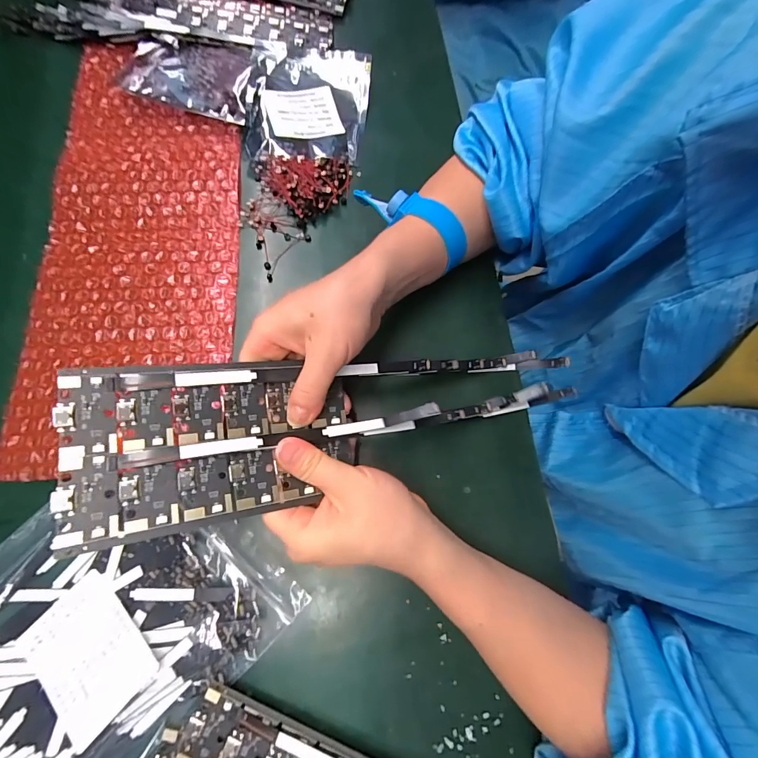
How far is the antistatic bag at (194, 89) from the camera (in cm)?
32.2
